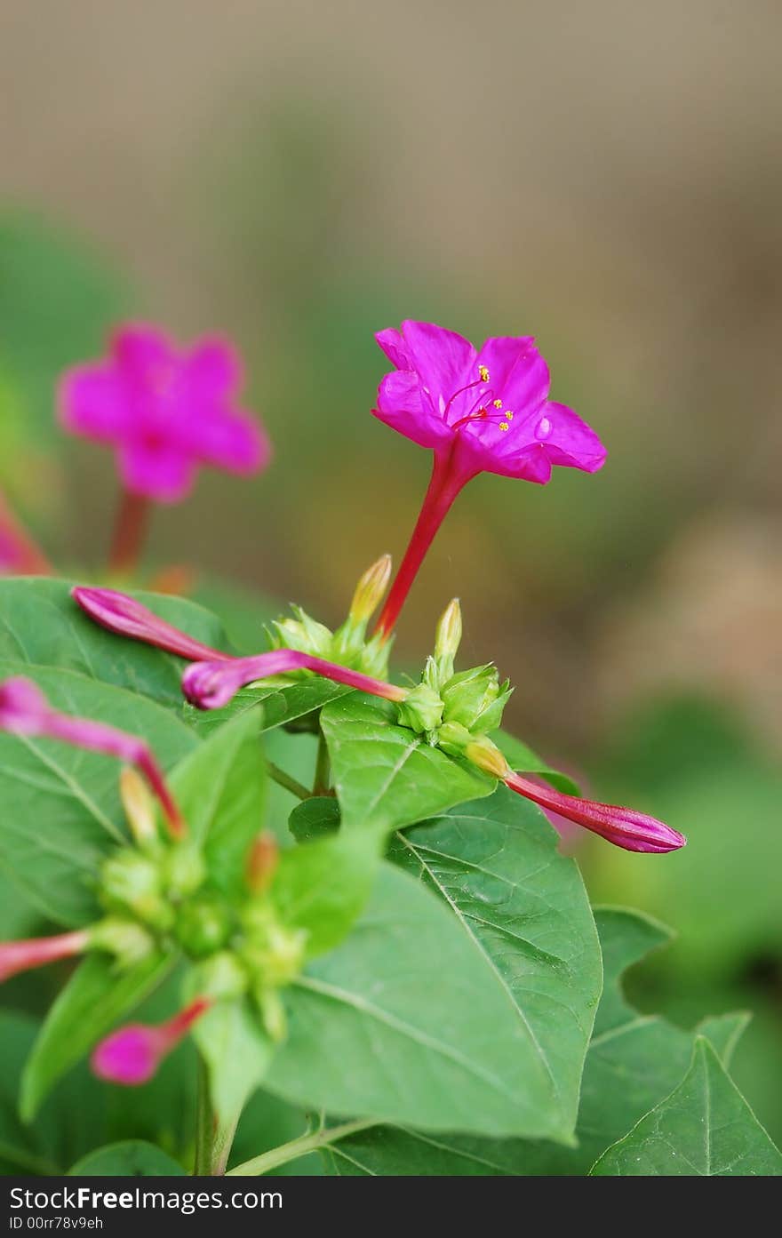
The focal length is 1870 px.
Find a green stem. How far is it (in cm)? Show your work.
Position in the image: (299, 1148)
Edges: (227, 1177), (375, 1118)
Apparent size = sqrt((375 - 227)**2 + (1177 - 1118)**2) = 159 px
Real size ~ 2.0 cm
Distance from the camera = focal length * real size / apparent size = 1870 * 2.0 / 159 = 23.5 cm
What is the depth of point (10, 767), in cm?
20.5
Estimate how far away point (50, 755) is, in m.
0.21
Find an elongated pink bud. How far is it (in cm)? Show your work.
Position in the image: (264, 666)
Edges: (182, 679), (405, 689)
Apparent size = sqrt((405 - 182)**2 + (689 - 679)**2) = 223 px
Real size ~ 2.6 cm
Distance from the camera = focal length * real size / apparent size = 1870 * 2.6 / 223 = 21.8 cm
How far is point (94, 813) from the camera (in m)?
0.21
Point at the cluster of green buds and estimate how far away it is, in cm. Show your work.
Position in the image: (197, 913)
Edges: (120, 848), (283, 1011)
Apparent size = sqrt((283 - 120)**2 + (1011 - 848)**2) = 231 px
Real size ~ 2.4 cm
Distance from the camera = focal length * real size / apparent size = 1870 * 2.4 / 231 = 19.4 cm
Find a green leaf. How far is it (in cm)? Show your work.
Position in the image: (606, 1083)
Edges: (331, 1172), (744, 1017)
Apparent size = sqrt((744 - 331)**2 + (1172 - 1017)**2) = 441 px
Real size ~ 6.0 cm
Distance from the camera = focal length * real size / apparent size = 1870 * 6.0 / 441 = 25.4 cm
